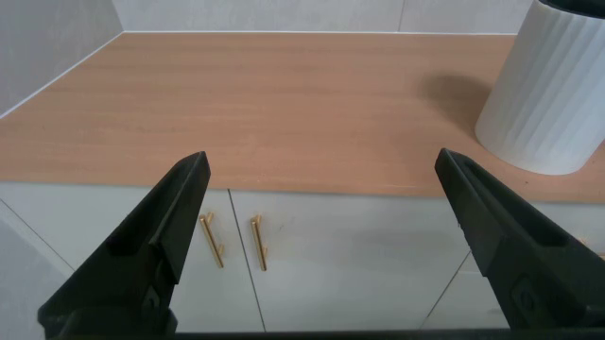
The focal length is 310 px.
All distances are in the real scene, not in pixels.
point-to-point distance pixel [435, 88]–pixel [348, 52]: 248 mm
pixel [47, 156] distance to camera: 463 mm
camera range to pixel [348, 52]: 766 mm
pixel [286, 144] z distance from camera: 478 mm
pixel [394, 20] ↔ pixel [406, 300] distance: 717 mm
far object pixel [435, 88] vs pixel [394, 20]: Pixel [394, 20]
estimated depth of pixel [406, 300]: 688 mm
